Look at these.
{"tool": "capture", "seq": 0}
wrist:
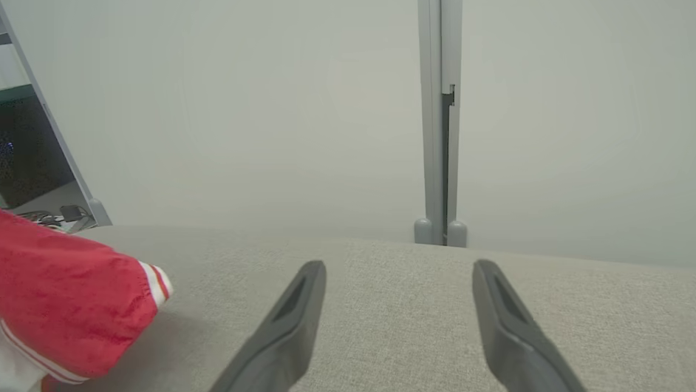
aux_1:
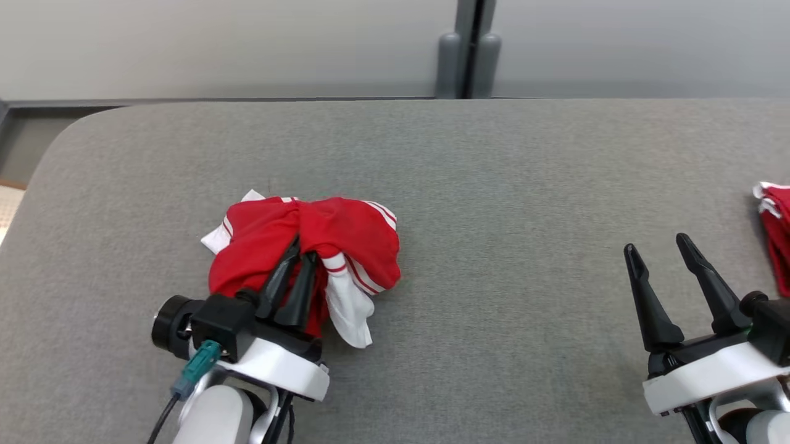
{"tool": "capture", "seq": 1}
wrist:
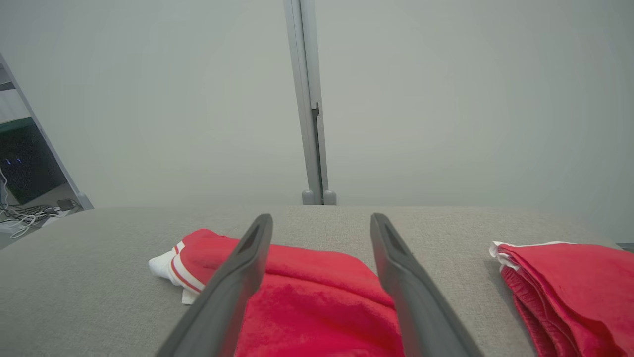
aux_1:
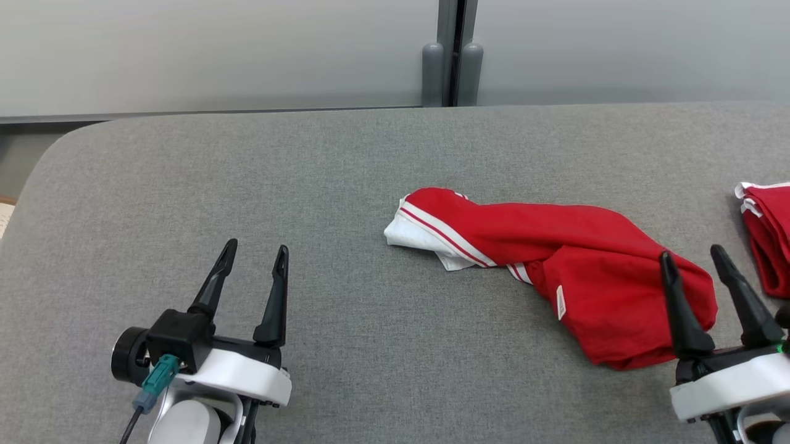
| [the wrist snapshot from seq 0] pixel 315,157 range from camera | 80.5 cm |
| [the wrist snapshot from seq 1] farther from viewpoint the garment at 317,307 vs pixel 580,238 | pixel 580,238 |
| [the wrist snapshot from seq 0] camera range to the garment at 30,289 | 22.4 cm |
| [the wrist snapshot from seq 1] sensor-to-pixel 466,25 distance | 51.1 cm |
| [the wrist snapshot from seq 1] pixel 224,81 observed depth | 67.1 cm |
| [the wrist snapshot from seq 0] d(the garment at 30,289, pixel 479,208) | 65.8 cm |
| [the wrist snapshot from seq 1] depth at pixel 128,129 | 80.1 cm |
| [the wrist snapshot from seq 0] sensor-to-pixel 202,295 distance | 38.3 cm |
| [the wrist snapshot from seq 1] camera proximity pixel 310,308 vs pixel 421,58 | pixel 310,308 |
